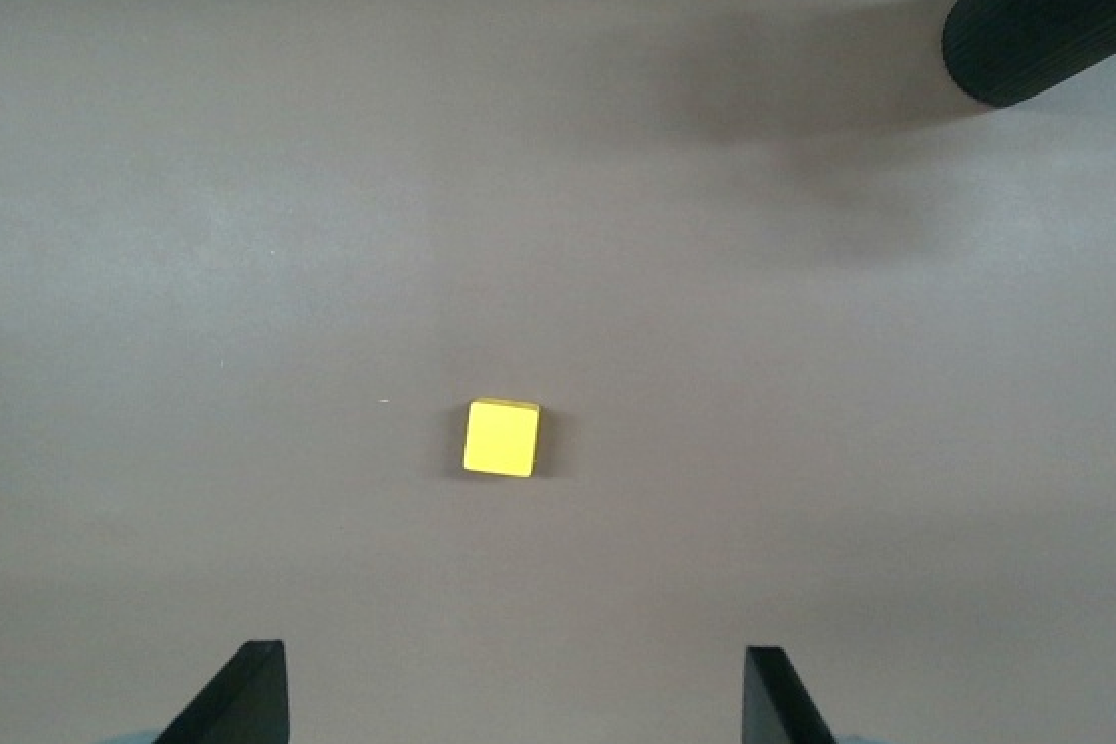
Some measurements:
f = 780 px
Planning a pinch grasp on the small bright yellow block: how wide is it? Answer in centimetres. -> About 4.9 cm across.
